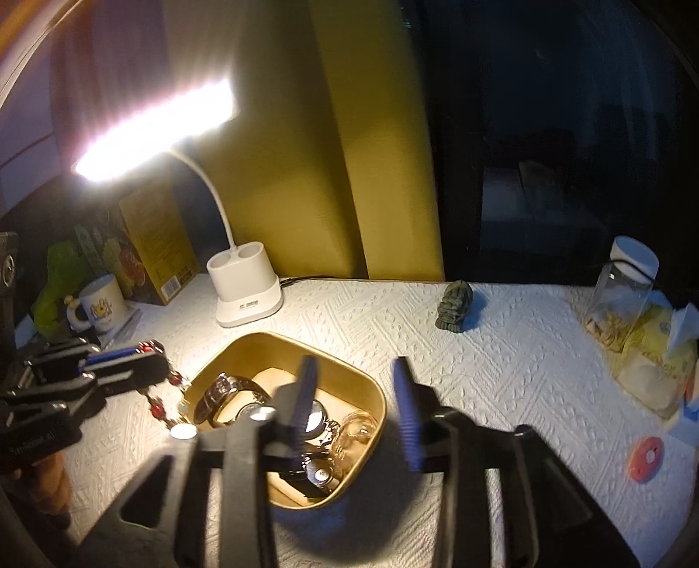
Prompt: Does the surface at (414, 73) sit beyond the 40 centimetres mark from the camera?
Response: no

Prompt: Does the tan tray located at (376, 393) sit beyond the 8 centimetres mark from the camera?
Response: yes

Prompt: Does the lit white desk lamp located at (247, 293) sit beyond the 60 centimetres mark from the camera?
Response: no

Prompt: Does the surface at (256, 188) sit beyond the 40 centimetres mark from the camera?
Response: no

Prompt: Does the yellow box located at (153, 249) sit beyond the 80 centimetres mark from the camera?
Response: no

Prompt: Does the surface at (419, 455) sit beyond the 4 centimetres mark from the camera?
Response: yes

